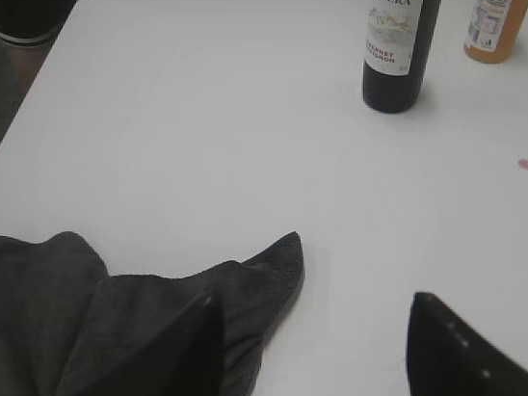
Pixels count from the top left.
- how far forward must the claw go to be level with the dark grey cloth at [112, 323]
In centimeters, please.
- 14.9cm
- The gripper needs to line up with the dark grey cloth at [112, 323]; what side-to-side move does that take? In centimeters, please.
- left: 12.3cm
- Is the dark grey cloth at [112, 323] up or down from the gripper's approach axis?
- down
